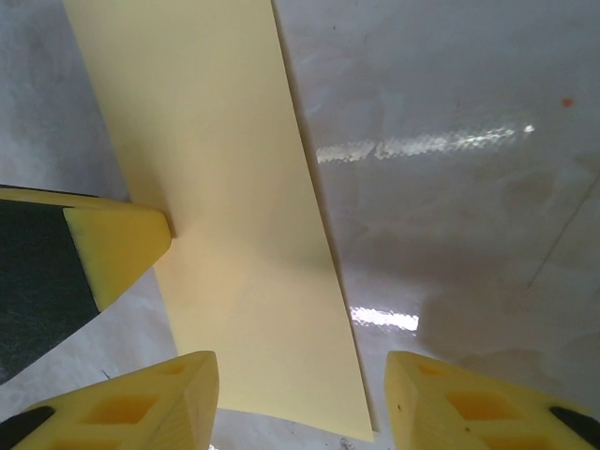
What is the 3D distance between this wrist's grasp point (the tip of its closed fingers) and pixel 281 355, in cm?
4.1

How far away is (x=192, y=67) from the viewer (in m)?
0.121

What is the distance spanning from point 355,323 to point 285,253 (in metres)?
0.031

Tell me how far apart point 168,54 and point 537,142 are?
0.114 metres

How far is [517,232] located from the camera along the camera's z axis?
7.9 cm

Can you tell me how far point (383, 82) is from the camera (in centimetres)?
8.7

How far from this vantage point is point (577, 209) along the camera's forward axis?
7.2 centimetres

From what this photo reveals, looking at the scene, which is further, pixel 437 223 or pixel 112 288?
pixel 112 288

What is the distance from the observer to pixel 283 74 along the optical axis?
0.334 feet

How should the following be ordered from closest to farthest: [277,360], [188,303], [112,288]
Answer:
[112,288], [277,360], [188,303]

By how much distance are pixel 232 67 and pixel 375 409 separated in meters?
0.114

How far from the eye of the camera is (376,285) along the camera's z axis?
103 millimetres

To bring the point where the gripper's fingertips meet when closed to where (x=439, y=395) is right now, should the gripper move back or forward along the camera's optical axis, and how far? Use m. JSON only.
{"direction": "back", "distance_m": 0.026}

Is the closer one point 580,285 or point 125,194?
point 580,285

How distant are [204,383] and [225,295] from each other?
6.0 centimetres

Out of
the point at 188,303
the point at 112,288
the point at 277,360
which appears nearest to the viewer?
the point at 112,288

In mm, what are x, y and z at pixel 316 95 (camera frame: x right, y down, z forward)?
(4, -36, 98)

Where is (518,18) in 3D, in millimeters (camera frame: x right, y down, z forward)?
(42, -40, 70)

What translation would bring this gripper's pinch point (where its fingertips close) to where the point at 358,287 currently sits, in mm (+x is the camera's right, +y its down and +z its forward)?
(16, -19, 13)

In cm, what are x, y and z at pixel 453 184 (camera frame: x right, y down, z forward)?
(3.5, -1.0, 8.4)

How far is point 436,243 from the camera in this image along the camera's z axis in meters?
0.090

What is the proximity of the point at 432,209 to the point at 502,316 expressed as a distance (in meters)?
0.030

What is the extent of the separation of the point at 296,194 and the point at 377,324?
0.045m

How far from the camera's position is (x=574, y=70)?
0.220 ft

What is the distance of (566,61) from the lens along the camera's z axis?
2.66 inches

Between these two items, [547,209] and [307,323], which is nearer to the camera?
[547,209]

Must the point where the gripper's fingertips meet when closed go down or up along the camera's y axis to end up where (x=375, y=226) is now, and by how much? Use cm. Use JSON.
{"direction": "up", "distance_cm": 3.6}
